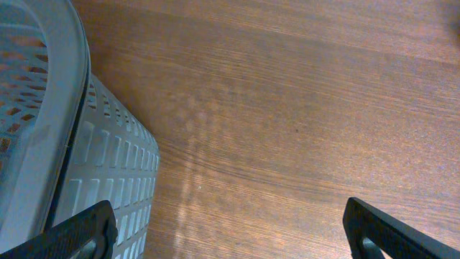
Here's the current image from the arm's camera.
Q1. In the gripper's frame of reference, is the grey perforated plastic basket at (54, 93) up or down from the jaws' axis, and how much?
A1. Up 0.037 m.

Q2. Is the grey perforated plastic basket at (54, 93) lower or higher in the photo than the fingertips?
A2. Higher.

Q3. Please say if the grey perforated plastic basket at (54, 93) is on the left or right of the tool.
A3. Left.

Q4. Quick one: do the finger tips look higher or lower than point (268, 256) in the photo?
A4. Higher.

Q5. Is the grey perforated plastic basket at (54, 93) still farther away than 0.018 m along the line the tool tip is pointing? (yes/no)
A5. Yes.

